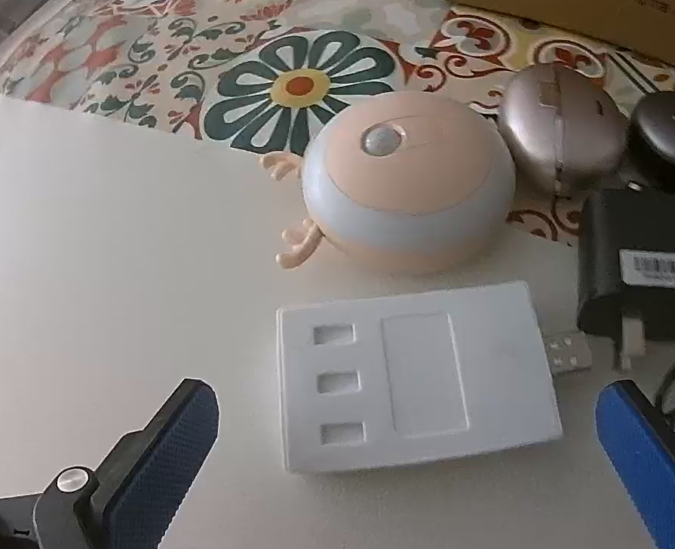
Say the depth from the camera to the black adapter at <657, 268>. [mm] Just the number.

110

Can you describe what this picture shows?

A gripper with blue pads is over a white surface holding a flat white device with a USB plug, a rounded peach and pale-blue object with small antlers, a black power adapter and other rounded items, with a colourful patterned covering behind them.

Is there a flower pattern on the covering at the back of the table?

Yes, there is.

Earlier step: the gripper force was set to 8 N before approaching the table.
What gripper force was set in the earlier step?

8 N

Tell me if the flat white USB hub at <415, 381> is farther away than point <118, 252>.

No.

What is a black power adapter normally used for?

It plugs into a wall socket to power or charge electronic devices.

